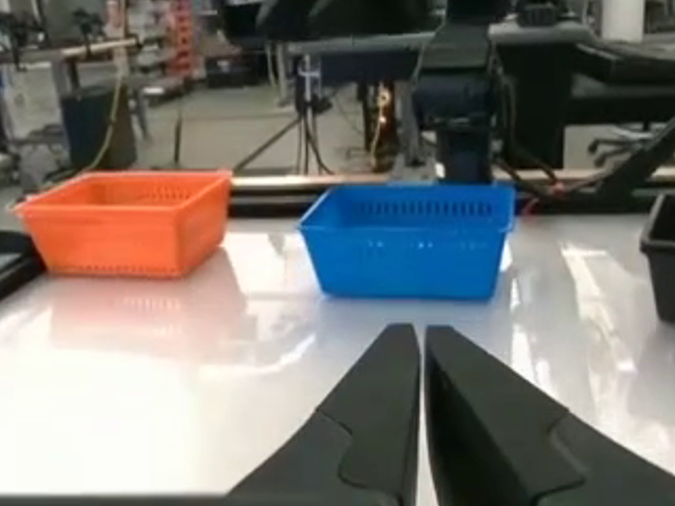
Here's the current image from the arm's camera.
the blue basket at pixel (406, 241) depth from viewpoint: 545mm
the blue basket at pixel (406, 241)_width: 162mm
